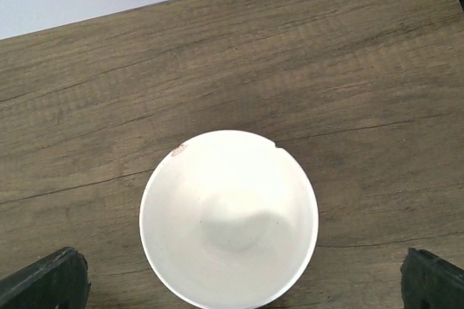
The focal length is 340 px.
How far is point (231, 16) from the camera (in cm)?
32.9
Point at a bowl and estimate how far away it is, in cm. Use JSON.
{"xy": [228, 221], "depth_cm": 27.3}
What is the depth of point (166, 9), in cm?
33.7
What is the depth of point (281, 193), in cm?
25.7
